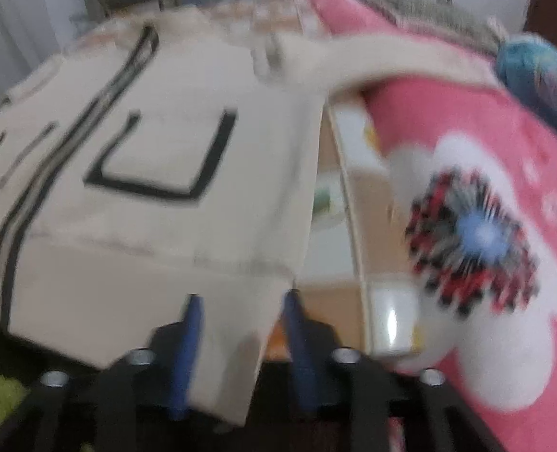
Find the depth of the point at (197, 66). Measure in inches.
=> 13.9 in.
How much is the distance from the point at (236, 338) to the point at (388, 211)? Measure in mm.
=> 141 mm.
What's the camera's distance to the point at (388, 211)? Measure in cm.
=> 21.4 cm.
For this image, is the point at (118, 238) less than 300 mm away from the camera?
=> Yes.
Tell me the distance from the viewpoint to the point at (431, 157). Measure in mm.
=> 232 mm.
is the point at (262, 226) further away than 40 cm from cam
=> No.
